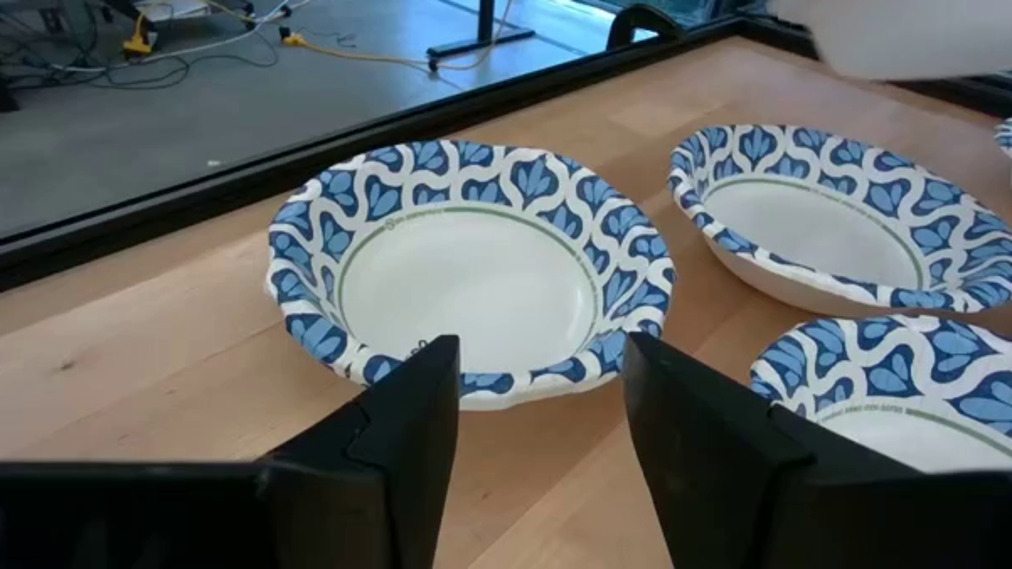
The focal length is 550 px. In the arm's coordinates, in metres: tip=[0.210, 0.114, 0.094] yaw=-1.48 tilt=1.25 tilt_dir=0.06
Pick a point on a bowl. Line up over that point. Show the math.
Bowl: at (468, 239)
Where the gripper would land: below the image
Error right in the image ≈ -0.011 m
Error up in the image ≈ 0.170 m
Image right, in the arm's axes = (cos(yaw), sin(yaw)) = (cos(-1.48), sin(-1.48)) = (0.091, -0.996)
Image up, in the arm's axes = (-sin(yaw), cos(yaw)) = (0.996, 0.091)
Move = error right * image right + error up * image up = -0.011 * (0.091, -0.996) + 0.170 * (0.996, 0.091) = (0.168, 0.026) m
New position = tip + move = (0.210, 0.114) + (0.168, 0.026) = (0.378, 0.140) m
Length of the move = sqrt(0.168^2 + 0.026^2) = 0.170 m
Lined up to begin with (within 0.02 m)? 0.170 >= 0.02, so no
